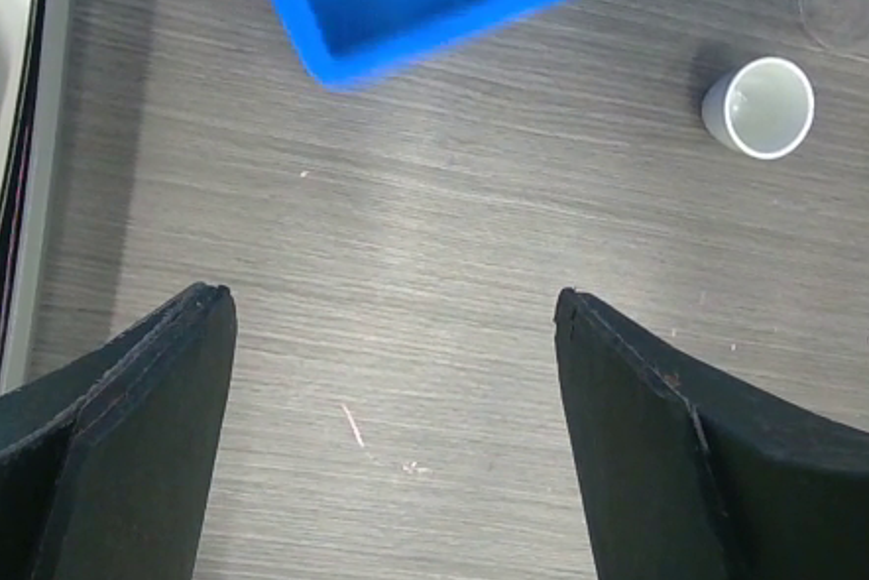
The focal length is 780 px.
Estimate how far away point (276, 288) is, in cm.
36.8
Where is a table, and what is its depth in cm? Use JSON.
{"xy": [429, 223], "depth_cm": 37.4}
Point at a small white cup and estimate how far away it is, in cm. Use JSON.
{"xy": [757, 107], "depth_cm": 37.9}
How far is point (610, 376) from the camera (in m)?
0.110
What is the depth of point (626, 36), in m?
0.378
